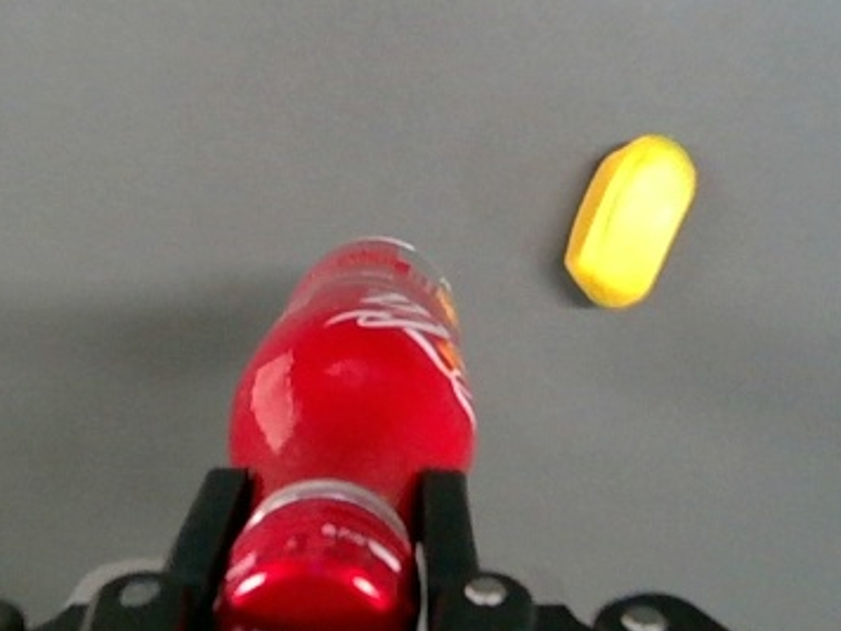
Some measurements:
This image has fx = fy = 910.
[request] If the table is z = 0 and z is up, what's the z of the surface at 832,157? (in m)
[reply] 0.000 m
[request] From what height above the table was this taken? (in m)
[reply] 0.467 m
